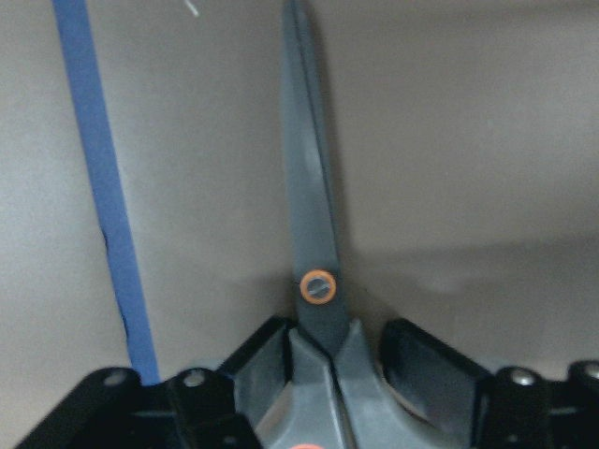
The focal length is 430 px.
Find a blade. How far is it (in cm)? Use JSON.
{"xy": [325, 322], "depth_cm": 13.7}
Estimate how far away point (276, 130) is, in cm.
13.1
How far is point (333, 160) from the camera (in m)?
0.131
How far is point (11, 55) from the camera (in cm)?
12.9
